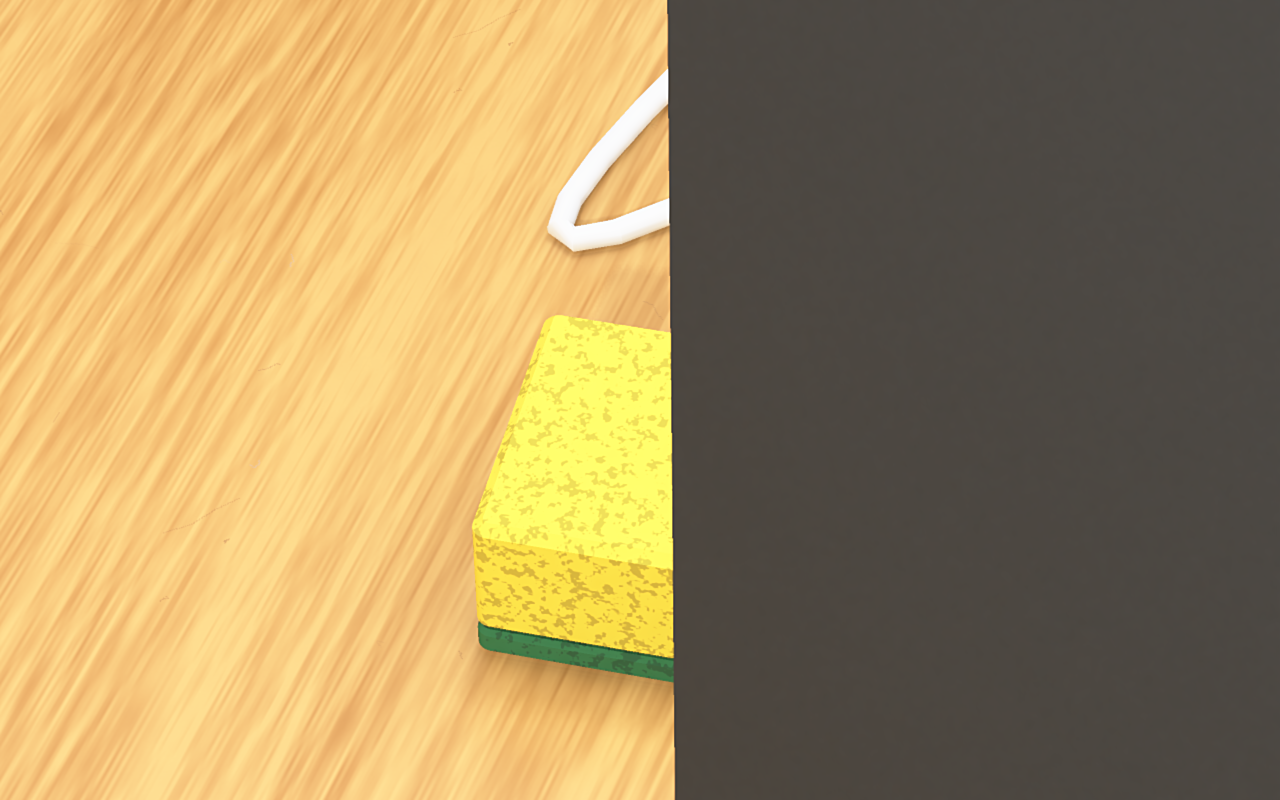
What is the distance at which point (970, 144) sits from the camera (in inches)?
20.18

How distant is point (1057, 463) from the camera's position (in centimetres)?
52.8

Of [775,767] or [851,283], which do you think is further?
[775,767]

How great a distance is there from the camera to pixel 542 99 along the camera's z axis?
3.211 feet

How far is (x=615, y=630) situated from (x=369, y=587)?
0.178 ft

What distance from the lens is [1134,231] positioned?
1.613 feet

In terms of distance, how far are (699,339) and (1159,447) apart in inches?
3.92

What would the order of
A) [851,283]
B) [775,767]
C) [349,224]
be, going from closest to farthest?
[851,283]
[775,767]
[349,224]

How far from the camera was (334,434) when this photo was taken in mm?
911

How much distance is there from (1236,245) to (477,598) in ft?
1.312

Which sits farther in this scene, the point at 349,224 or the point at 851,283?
the point at 349,224

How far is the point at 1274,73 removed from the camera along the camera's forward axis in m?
0.456

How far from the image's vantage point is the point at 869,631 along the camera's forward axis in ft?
1.934

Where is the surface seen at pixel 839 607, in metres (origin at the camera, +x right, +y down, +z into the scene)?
(0.026, 0.027, 0.594)

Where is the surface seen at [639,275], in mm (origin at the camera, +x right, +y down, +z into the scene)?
(0, -25, 941)

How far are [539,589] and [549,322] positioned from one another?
0.058 metres

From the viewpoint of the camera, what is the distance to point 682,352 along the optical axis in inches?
23.58

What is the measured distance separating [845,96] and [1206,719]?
8.3 centimetres

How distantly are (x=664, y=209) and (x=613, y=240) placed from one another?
1.3cm

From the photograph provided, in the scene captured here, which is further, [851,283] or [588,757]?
[588,757]

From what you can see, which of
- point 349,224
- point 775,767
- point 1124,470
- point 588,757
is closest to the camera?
point 1124,470

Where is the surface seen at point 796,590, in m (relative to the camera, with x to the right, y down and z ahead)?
(0.020, 0.025, 0.602)

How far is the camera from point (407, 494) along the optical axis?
89.9 centimetres
